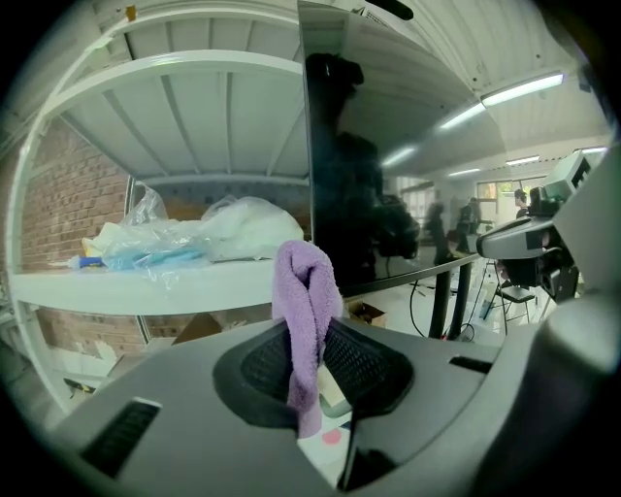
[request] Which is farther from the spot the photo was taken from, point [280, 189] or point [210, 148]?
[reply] point [280, 189]
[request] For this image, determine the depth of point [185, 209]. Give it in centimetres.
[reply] approximately 62.3 centimetres
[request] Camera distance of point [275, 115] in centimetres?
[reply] approximately 34.1 centimetres
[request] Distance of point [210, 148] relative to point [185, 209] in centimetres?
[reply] approximately 37.7 centimetres
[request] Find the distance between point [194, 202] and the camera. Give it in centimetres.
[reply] approximately 64.1 centimetres
